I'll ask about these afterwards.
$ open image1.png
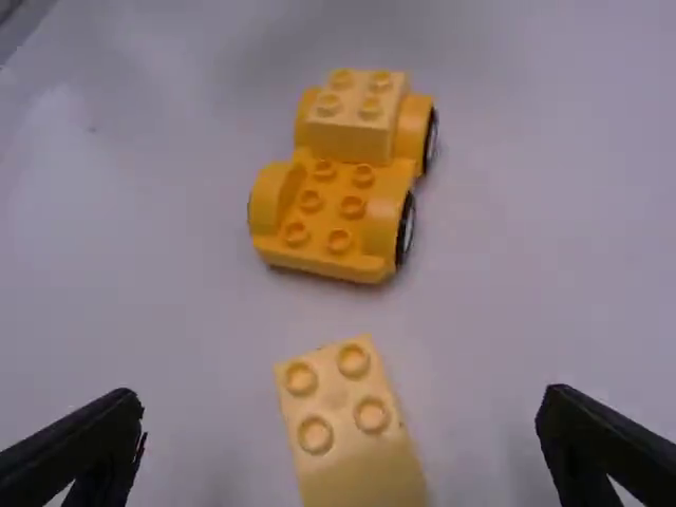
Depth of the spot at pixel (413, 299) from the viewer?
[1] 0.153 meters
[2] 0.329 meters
1

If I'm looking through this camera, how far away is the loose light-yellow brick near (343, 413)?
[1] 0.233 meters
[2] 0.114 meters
2

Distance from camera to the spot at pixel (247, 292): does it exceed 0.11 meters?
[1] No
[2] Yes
2

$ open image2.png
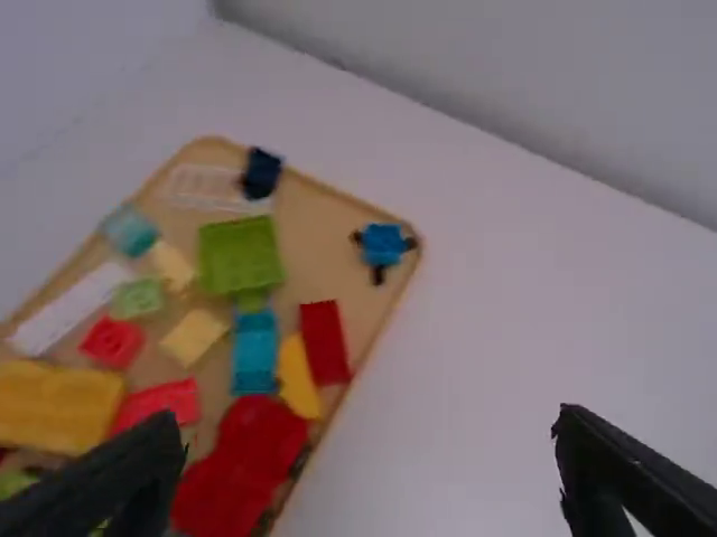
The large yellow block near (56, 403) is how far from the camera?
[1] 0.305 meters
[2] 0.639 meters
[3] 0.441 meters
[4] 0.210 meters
1

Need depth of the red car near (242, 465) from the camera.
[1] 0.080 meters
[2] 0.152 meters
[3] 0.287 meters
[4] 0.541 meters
3

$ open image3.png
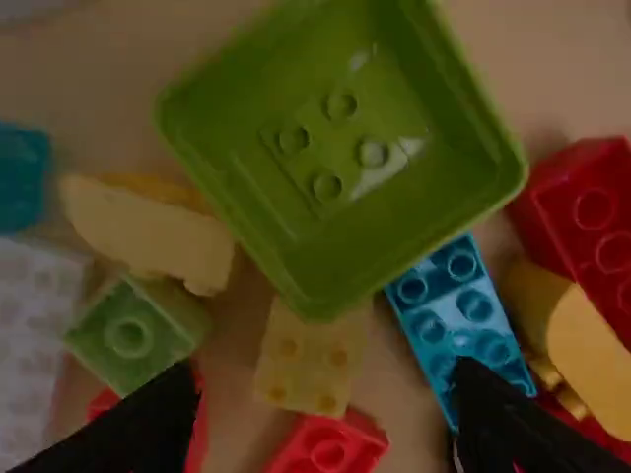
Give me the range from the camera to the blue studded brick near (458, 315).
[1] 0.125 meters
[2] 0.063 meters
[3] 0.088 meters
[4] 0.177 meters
1

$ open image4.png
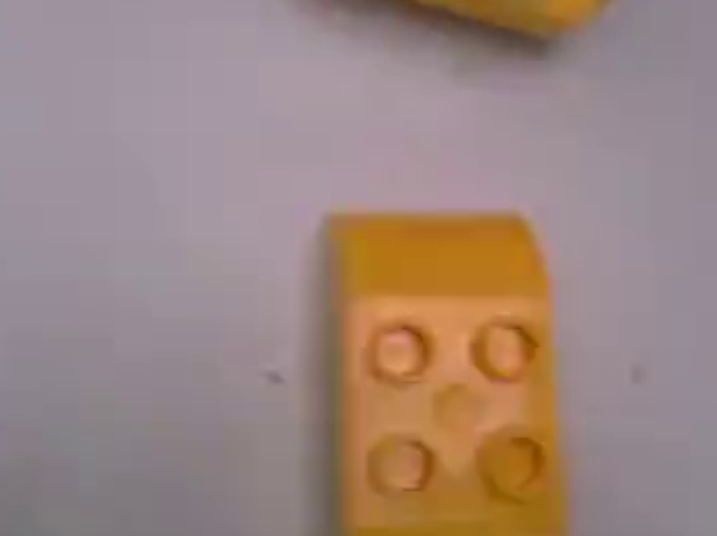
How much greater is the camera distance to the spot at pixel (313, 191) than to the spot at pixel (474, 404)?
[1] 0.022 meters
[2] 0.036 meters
1

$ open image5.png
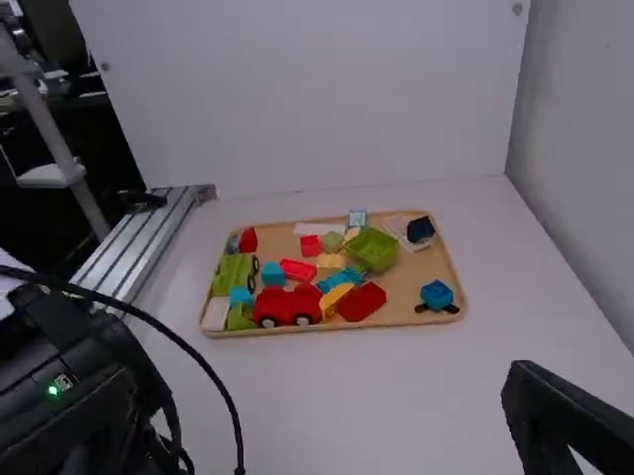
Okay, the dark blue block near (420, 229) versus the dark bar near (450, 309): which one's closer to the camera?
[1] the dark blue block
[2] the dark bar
2

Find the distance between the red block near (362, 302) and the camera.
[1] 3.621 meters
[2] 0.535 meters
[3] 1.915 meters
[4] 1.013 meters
2

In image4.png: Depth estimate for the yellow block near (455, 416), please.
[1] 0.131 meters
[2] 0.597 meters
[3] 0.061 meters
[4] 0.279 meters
1

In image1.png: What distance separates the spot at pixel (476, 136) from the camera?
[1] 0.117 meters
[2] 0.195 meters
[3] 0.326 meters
2

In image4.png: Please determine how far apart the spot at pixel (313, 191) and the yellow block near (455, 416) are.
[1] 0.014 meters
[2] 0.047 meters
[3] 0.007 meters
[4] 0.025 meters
2

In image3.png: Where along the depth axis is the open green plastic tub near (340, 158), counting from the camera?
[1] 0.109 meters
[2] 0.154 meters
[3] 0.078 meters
1

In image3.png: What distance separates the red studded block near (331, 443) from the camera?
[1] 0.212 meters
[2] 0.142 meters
2

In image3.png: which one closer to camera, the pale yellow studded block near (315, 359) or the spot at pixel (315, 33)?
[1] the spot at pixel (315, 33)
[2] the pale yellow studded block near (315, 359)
1

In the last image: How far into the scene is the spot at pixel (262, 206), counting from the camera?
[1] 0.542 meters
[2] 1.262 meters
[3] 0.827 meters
3

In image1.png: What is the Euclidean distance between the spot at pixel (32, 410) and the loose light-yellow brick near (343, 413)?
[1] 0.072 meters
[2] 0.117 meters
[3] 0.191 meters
2

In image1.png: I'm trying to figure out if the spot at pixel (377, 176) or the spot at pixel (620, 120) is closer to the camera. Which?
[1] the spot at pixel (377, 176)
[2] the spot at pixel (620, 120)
1

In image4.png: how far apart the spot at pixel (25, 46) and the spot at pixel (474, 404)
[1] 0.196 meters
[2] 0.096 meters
2

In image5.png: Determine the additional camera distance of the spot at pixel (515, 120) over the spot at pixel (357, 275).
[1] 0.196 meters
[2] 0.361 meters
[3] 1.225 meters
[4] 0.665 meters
1

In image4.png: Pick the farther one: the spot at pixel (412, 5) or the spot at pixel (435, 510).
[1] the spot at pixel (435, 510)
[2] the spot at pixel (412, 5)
2

